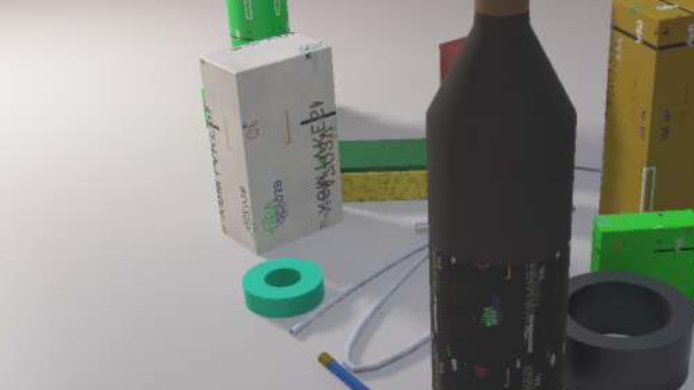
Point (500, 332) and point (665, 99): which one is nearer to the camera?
point (500, 332)
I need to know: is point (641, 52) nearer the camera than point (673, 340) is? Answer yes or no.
No
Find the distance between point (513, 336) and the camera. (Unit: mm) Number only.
629
